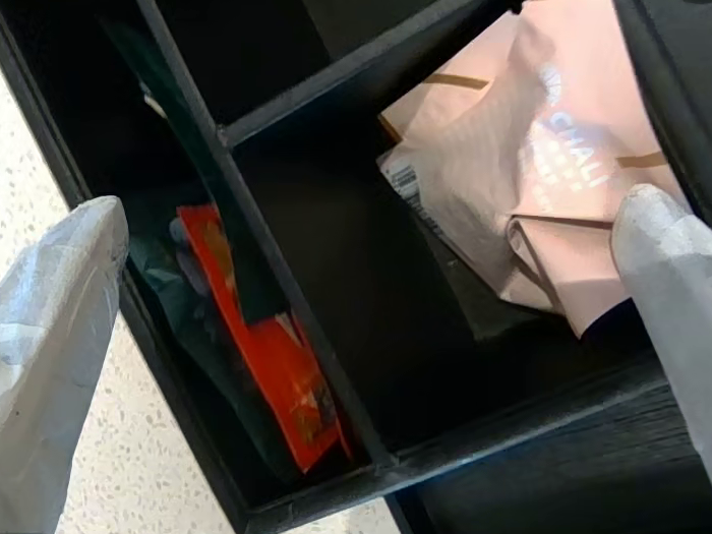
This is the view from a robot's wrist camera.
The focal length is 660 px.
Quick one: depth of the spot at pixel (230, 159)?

It's 0.139 m away.

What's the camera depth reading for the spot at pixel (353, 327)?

Its depth is about 0.152 m.

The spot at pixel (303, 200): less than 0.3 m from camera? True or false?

true

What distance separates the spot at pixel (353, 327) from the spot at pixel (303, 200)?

0.032 m

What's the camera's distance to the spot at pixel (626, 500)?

0.205 m, roughly.

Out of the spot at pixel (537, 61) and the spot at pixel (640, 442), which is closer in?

The spot at pixel (537, 61) is closer to the camera.

